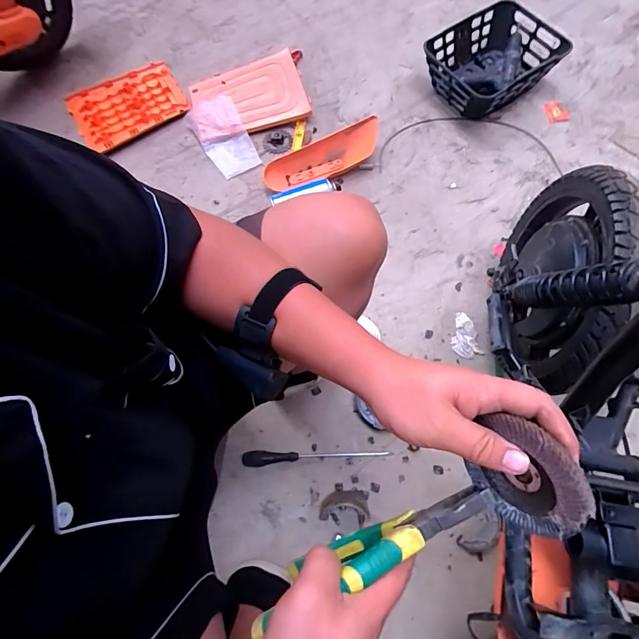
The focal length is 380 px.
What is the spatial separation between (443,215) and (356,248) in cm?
72.1

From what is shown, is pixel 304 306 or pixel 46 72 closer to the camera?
pixel 304 306

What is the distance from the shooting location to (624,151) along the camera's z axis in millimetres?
1076

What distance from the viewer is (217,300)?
34.3 cm

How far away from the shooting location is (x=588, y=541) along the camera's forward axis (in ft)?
1.527

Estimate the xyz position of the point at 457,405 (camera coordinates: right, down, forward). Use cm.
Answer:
(9.7, 6.0, 26.8)

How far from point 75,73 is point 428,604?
178.2 centimetres

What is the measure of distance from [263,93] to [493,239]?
787 mm

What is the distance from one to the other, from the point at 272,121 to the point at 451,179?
21.52 inches

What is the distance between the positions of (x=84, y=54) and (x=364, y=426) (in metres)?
1.447

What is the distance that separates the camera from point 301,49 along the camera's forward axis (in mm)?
1250

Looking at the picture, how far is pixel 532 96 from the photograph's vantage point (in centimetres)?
118.9

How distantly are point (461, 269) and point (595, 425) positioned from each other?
1.643 ft

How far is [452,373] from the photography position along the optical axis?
0.900 ft

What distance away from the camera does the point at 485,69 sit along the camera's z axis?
3.833 feet

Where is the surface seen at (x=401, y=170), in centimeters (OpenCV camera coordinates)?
(23.3, -42.0, 107.9)

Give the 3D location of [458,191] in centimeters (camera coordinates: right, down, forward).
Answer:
(38.4, -35.4, 106.0)

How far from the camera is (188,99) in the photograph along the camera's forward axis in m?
1.192

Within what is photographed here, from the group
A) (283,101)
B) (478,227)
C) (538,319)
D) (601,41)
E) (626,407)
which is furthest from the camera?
(601,41)

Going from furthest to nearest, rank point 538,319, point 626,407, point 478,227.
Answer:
point 478,227
point 538,319
point 626,407

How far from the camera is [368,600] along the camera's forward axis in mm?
266

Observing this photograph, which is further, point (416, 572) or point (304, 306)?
point (416, 572)

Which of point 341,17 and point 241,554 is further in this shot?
point 341,17
